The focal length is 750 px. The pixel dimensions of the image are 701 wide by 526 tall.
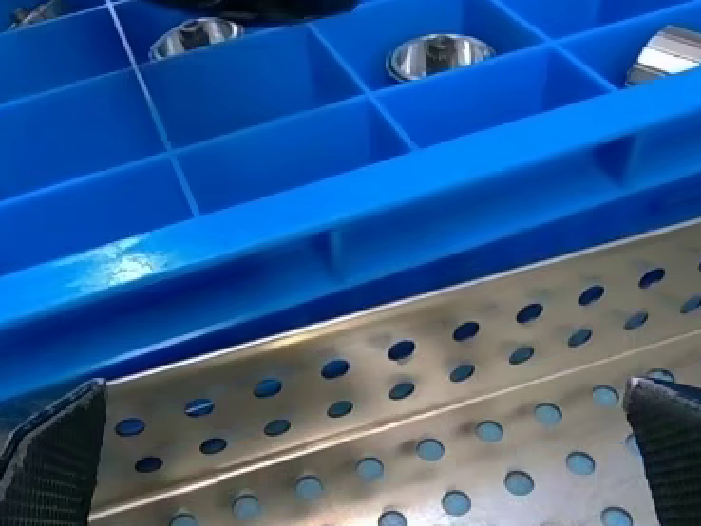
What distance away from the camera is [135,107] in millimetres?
233

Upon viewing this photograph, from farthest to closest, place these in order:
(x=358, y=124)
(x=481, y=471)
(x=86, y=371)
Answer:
(x=358, y=124), (x=481, y=471), (x=86, y=371)

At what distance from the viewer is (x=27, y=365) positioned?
5.36 inches

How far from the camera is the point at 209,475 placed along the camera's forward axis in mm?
162

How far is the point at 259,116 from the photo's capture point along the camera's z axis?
252mm

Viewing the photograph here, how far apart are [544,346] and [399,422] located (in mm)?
37

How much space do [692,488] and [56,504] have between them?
72 millimetres

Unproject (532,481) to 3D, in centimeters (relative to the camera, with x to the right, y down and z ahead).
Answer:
(4.0, 4.8, 16.4)

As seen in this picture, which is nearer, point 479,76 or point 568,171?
point 568,171

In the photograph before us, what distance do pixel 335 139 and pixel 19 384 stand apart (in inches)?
4.37

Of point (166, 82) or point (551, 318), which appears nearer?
point (551, 318)

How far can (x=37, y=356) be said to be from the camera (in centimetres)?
13.7

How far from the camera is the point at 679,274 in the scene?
0.175 metres

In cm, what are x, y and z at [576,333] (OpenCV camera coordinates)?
(5.2, 1.7, 17.8)

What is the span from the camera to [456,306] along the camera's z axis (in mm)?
156

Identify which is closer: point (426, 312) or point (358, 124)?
point (426, 312)

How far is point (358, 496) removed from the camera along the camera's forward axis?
0.528 feet

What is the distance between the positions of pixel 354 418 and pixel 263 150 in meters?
0.078

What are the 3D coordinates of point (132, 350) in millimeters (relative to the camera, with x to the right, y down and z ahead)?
(-42, 17, 141)

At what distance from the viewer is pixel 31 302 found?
0.412 ft

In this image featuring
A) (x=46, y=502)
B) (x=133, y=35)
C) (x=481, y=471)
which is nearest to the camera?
(x=46, y=502)

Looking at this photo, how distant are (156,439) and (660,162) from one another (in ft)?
0.414

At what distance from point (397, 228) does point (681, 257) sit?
0.208 ft
